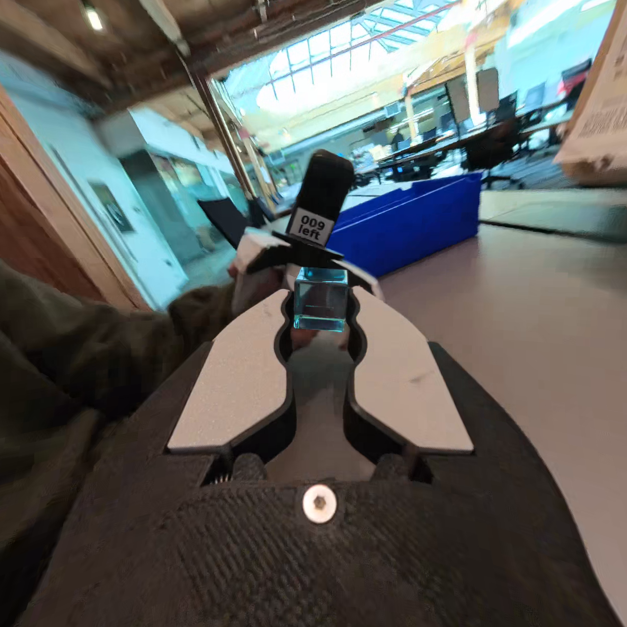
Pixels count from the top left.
Looking from the camera, how much further away is point (x=1, y=60) than point (x=65, y=248) (m)? Roughly is fine.
=> 2.4
What's the z-distance of point (x=523, y=38) from the camera (m)? Roughly is fine.
=> 4.7
Work out which of point (x=433, y=150) and point (x=90, y=198) is closer to the camera.
=> point (x=433, y=150)
Camera distance of point (x=322, y=20) (m)? Roughly is fine.
=> 4.1
Between point (x=1, y=60) and point (x=322, y=20), what's the distance (m)? Roughly is fine.
=> 4.1
the depth at point (x=336, y=260) (m)? Roughly is fine.
=> 0.2
